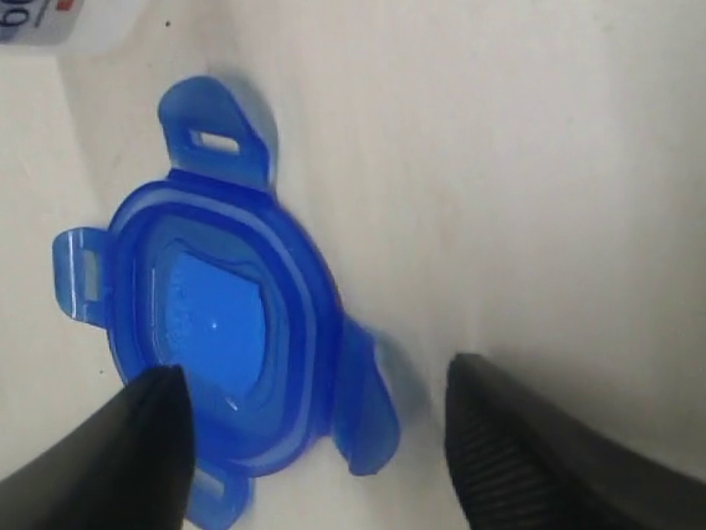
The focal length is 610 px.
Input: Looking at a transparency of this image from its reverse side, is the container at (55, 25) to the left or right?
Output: Right
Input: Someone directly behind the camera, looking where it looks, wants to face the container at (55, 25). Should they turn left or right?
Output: Left
